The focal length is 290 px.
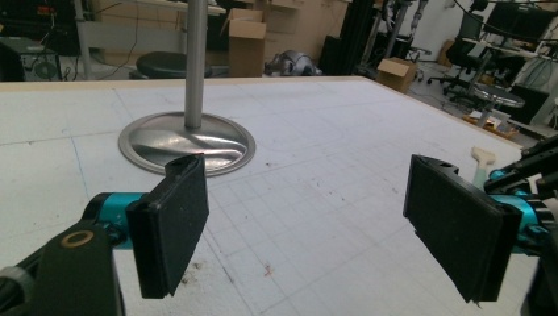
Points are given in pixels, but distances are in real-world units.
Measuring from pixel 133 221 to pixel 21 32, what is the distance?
9.315 ft

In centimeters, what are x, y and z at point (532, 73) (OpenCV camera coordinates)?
(267.3, -89.8, 299.4)

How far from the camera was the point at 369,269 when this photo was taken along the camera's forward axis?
222 millimetres

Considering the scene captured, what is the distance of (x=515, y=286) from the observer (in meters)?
0.237

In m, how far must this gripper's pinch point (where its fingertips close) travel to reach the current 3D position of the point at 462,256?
0.058

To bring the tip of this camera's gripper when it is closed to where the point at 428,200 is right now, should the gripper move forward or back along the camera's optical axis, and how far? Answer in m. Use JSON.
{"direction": "back", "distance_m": 0.024}

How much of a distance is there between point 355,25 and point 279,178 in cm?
143.6

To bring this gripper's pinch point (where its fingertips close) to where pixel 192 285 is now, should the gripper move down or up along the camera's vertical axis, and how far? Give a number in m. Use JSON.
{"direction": "down", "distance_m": 0.075}

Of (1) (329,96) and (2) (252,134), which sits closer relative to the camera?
(2) (252,134)

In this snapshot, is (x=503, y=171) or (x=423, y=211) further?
(x=503, y=171)

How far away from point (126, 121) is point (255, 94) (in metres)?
0.229

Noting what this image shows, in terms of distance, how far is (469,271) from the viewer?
0.234 feet

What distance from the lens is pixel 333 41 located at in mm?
3106

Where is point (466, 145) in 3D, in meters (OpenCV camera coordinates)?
(0.325, -0.022, 0.493)

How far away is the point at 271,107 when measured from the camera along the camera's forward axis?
470mm

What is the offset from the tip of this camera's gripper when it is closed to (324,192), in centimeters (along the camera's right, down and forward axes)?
(3.7, 2.9, 18.3)

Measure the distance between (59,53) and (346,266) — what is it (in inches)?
105.94

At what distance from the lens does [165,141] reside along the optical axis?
304 millimetres

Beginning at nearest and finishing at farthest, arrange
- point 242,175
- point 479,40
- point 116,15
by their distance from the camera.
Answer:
point 242,175, point 116,15, point 479,40

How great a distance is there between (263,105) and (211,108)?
0.089 metres

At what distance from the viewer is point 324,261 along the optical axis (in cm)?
22.1

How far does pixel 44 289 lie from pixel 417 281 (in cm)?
24.0

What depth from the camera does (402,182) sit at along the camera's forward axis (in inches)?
13.57

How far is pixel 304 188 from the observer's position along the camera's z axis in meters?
0.296

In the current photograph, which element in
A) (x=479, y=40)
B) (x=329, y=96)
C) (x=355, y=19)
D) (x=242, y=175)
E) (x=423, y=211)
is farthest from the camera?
(x=479, y=40)

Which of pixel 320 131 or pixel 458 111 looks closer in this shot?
pixel 320 131

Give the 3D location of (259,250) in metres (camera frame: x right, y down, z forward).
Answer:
(-0.015, 0.071, 0.218)
